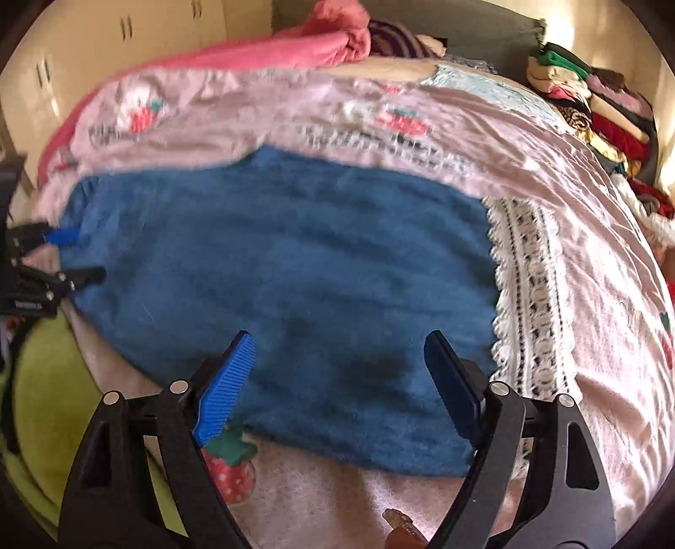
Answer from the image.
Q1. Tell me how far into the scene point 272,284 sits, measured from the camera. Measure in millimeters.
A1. about 151 mm

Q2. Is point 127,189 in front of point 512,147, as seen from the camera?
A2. yes

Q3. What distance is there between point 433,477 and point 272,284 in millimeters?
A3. about 141 mm

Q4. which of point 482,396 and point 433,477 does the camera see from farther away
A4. point 433,477

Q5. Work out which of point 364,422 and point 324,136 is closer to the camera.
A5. point 364,422

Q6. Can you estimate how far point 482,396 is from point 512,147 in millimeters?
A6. about 382 mm

